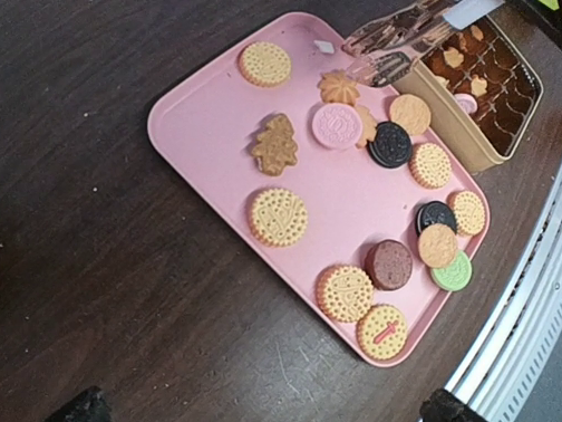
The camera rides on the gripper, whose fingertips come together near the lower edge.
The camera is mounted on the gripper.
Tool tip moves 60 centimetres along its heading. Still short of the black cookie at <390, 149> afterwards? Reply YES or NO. NO
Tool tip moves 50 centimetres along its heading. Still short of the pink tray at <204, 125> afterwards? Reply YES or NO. NO
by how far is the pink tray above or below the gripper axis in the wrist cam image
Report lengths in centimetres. up 3.4 centimetres
